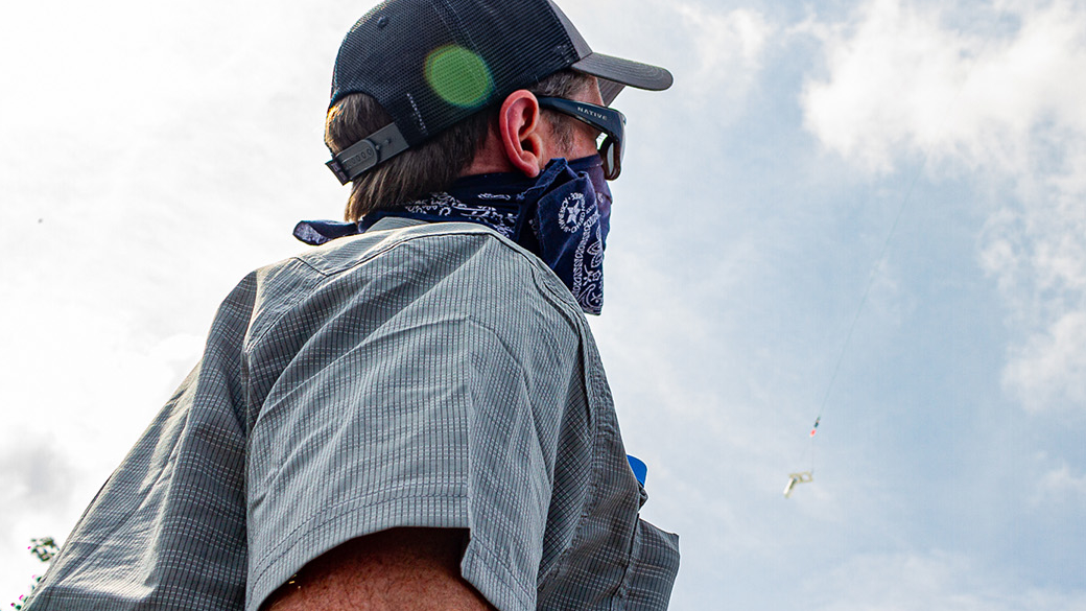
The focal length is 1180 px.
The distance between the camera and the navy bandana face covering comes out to 0.771 m.
